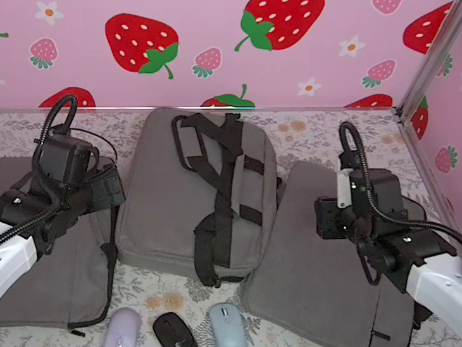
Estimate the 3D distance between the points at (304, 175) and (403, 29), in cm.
41.6
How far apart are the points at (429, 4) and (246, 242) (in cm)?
68.2
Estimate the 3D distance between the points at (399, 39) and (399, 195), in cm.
63.2
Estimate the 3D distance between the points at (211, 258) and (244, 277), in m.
0.077
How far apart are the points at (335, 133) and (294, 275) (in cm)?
45.3
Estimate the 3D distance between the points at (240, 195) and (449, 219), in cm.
52.2
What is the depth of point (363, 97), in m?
1.255
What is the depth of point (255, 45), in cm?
112.1
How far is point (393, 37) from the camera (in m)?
1.110
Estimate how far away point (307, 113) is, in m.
1.241
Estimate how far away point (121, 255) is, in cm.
91.4
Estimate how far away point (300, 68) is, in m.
1.179
